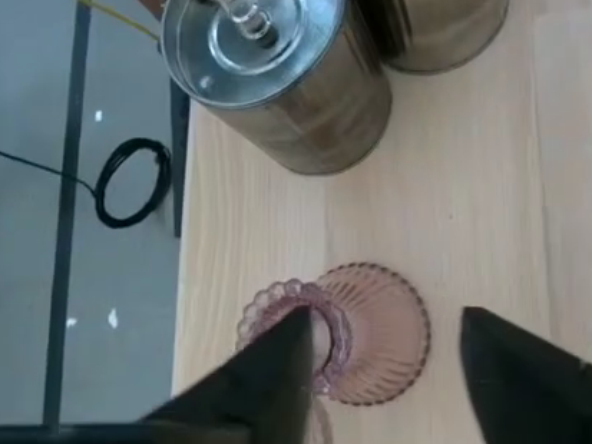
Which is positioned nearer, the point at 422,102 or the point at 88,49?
the point at 422,102

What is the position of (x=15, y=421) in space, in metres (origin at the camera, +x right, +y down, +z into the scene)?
(-0.941, 0.675, 1.615)

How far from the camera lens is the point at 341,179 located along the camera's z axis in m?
0.245

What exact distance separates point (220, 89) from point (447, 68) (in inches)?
4.79

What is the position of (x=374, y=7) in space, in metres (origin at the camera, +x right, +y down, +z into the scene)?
(0.034, -0.090, 0.196)

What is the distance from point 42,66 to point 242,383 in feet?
7.060

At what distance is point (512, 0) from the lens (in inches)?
9.06

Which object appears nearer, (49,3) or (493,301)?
(493,301)

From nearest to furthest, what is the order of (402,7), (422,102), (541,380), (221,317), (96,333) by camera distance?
(541,380) → (402,7) → (422,102) → (221,317) → (96,333)

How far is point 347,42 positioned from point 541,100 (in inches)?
9.76

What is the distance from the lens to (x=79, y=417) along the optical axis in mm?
1519

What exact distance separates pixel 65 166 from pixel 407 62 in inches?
69.04

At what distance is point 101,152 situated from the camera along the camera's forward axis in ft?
5.552

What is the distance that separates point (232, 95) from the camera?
17.5cm

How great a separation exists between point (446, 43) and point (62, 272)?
170.3cm

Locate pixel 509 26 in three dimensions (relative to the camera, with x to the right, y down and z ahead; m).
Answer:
(0.108, -0.099, 0.227)

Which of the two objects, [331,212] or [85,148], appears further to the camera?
[85,148]

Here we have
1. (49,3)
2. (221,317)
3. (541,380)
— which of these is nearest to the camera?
(541,380)

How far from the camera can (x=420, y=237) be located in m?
0.224

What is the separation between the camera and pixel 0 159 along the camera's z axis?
187.9 cm

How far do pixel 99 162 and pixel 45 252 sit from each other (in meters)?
0.372

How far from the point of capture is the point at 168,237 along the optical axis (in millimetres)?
1513

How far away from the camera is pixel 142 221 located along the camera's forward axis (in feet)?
5.124
